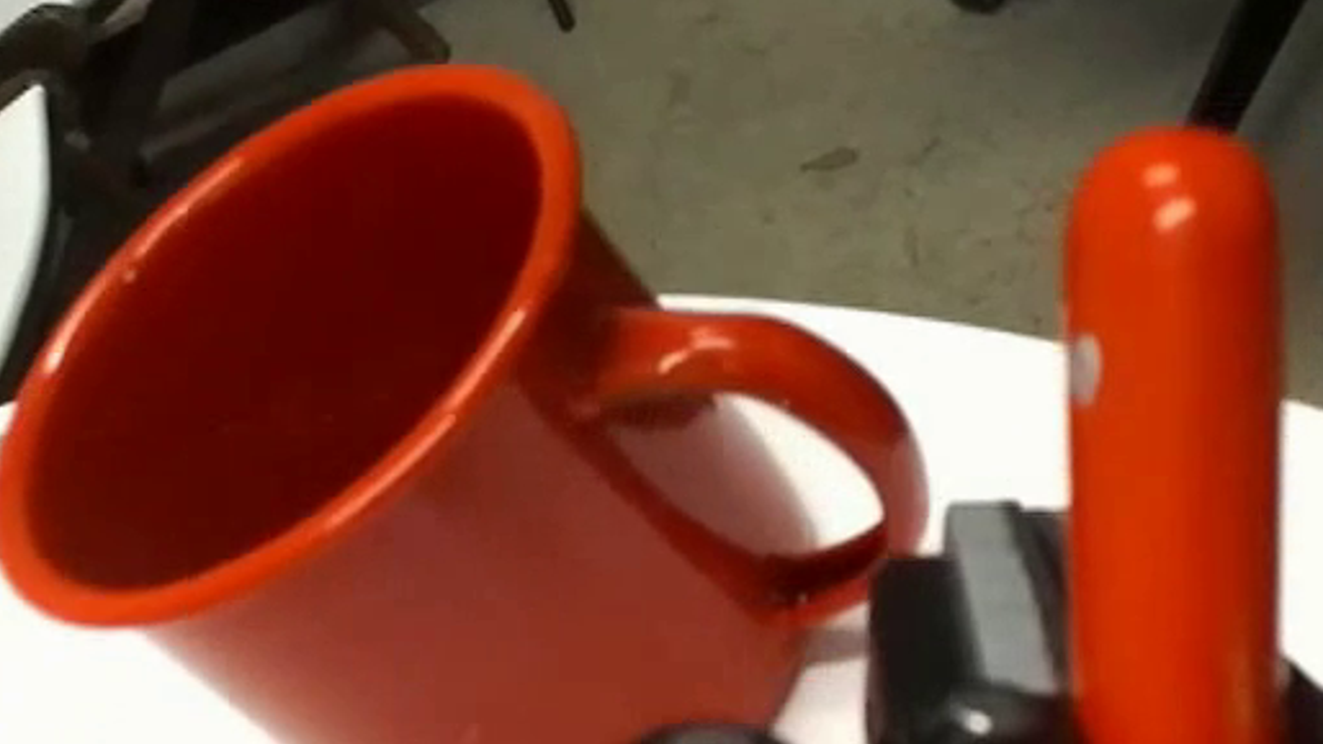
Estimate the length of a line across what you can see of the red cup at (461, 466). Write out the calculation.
Real size ≈ 7.0 cm
Opposite edges: (251, 713), (627, 273)
Size in pixels = √((627 − 251)² + (713 − 273)²) = 579 px
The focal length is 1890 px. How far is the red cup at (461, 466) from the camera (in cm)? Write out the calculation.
Distance from the camera = focal length × real size / size in pixels = 1890 × 7.0 / 579 = 22.8 cm
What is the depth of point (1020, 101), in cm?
158.4
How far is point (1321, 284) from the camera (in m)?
1.277
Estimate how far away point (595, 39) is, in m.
2.050
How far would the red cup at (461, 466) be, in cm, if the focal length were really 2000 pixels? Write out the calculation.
Distance from the camera = focal length × real size / size in pixels = 2000 × 7.0 / 579 = 24.2 cm
